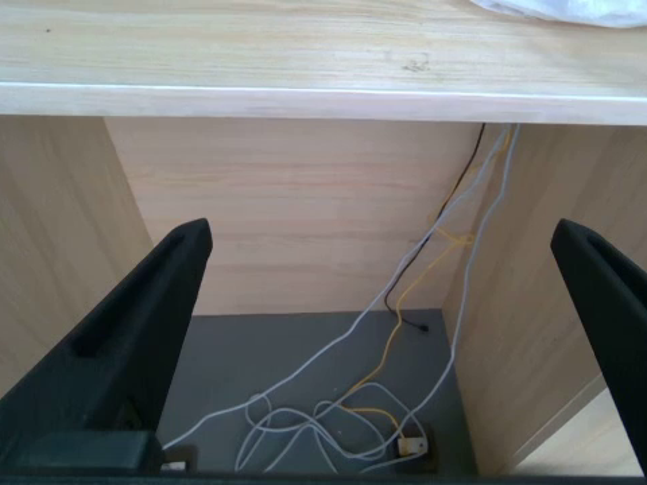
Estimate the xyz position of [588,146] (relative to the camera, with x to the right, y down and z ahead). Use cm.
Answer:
(38.8, -14.0, 62.3)

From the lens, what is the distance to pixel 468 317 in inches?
42.53

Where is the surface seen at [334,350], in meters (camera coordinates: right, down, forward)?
(0.036, 0.305, 1.234)

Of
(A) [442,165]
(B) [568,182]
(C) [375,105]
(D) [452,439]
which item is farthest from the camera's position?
(D) [452,439]

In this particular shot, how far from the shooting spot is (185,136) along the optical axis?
34.16 inches

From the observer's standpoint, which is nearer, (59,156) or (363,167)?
(59,156)

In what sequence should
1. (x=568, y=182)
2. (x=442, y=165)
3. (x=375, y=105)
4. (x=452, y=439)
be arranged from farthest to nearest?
(x=452, y=439) > (x=442, y=165) > (x=568, y=182) > (x=375, y=105)

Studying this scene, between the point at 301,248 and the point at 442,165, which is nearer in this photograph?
the point at 442,165

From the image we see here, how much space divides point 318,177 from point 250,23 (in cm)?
64.2

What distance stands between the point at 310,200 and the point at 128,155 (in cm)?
37.2

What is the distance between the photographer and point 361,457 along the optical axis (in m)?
1.063

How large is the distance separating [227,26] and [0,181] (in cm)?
42.8

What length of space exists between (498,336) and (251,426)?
0.640m

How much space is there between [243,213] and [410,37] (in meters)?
0.752

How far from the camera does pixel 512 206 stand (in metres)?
0.850

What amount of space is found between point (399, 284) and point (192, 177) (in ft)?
2.015

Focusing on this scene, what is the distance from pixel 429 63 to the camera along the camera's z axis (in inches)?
10.77

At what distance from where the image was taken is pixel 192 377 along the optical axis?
1200mm

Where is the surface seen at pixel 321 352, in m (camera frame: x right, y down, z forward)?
(-0.001, 0.307, 1.232)

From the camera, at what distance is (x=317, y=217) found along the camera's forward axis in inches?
40.54

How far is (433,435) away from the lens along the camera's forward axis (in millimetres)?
1087

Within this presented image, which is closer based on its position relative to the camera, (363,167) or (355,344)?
(363,167)

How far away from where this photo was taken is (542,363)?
74.2cm
